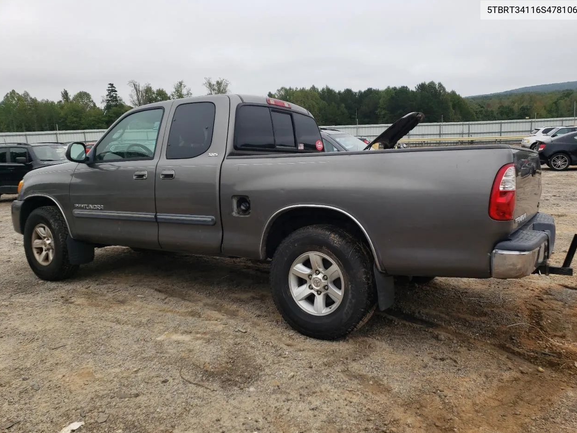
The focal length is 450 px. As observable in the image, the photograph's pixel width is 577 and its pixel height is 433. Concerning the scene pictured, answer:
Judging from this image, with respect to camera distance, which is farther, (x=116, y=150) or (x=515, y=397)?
(x=116, y=150)

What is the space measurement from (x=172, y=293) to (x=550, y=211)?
719 centimetres

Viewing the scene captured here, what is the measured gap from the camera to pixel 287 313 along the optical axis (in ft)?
11.4

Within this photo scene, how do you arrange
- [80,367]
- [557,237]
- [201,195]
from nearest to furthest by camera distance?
1. [80,367]
2. [201,195]
3. [557,237]

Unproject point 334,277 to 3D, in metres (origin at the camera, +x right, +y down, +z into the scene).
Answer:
(0.34, 0.44, 3.25)

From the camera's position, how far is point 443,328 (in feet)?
11.7

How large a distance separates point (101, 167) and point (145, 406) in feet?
9.17

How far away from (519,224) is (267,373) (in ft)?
6.22

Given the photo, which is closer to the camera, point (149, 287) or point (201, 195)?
point (201, 195)

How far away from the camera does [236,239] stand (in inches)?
147

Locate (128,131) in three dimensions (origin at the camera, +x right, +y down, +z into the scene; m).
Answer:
(-1.62, -0.86, 4.58)

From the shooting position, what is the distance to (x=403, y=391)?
2677mm

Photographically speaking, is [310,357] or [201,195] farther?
[201,195]

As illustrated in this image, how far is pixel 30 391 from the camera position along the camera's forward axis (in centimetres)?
278

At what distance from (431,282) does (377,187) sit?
6.89 ft

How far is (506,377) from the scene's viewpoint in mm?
2816

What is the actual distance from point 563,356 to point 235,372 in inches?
87.6

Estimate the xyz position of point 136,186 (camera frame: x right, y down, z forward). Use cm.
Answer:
(-144, -29, 430)

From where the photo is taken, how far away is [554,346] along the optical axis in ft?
10.4

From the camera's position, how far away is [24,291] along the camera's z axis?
480cm

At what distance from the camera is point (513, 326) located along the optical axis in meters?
3.56

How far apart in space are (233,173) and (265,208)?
1.41 ft

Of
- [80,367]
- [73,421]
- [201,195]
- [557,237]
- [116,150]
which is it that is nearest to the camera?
[73,421]
